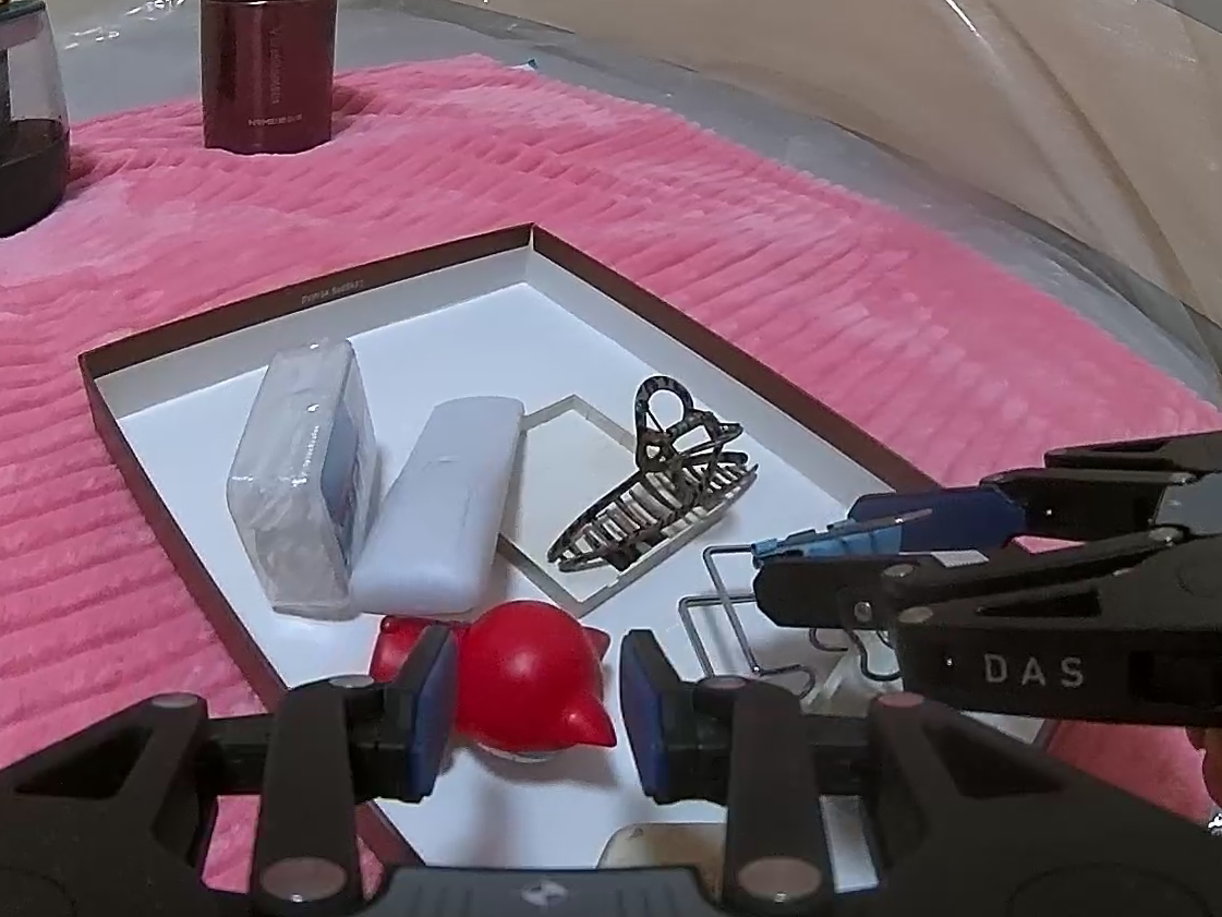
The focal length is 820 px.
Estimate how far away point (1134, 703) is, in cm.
11.1
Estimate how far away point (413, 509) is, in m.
0.24
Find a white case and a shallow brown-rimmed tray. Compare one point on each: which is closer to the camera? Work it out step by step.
White case: pixel (438, 516), depth ≈ 24.0 cm
Shallow brown-rimmed tray: pixel (680, 330), depth ≈ 38.7 cm
Comparison: 24.0 < 38.7
Closer to the camera: white case
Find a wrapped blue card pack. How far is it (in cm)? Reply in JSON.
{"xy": [310, 471], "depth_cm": 23.4}
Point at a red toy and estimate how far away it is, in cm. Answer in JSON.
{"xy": [519, 673], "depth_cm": 21.1}
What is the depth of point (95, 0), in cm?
101.8
